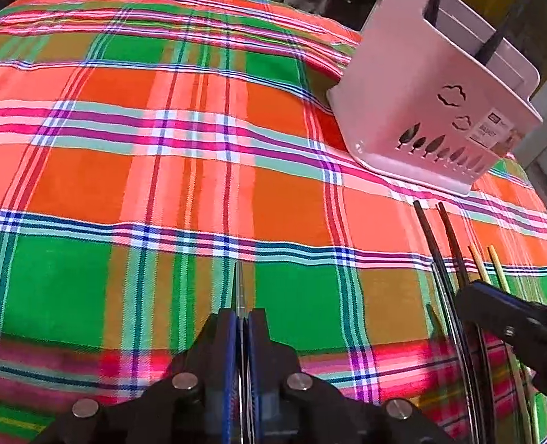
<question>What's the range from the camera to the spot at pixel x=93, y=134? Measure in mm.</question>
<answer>149 millimeters</answer>
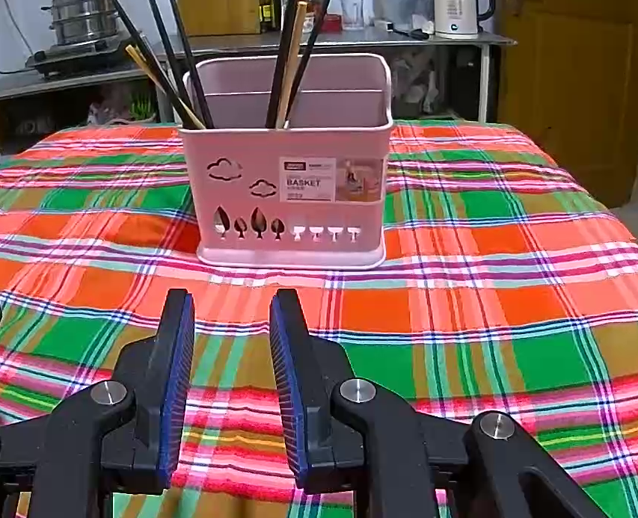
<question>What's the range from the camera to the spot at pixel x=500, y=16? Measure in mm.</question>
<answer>1366 millimeters</answer>
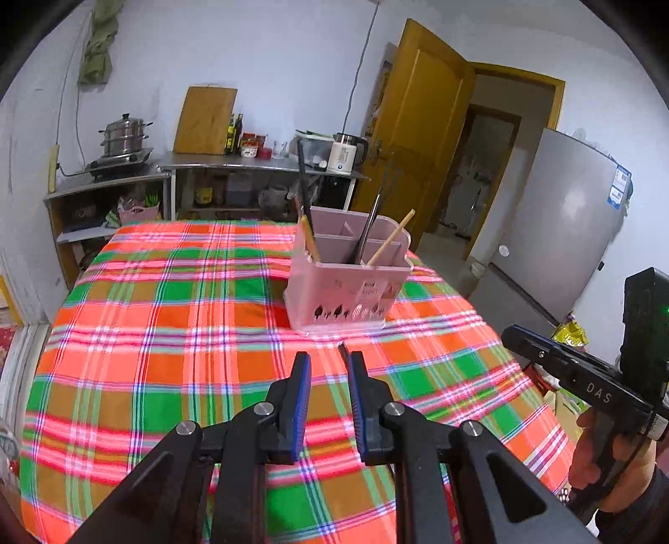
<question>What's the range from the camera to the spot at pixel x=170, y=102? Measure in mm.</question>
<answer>990 millimeters</answer>
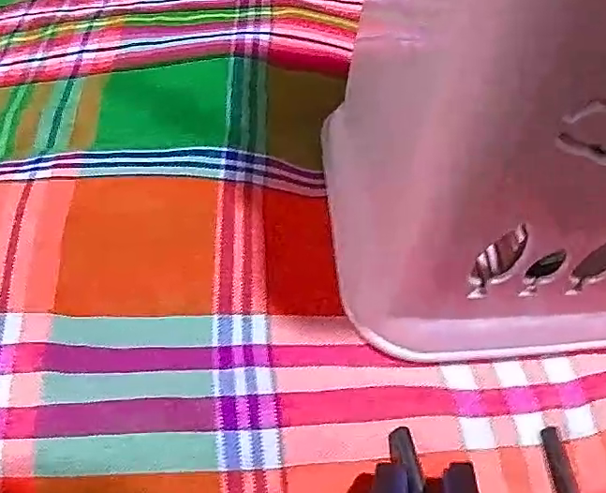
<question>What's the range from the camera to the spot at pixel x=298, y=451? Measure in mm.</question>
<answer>125 millimeters</answer>
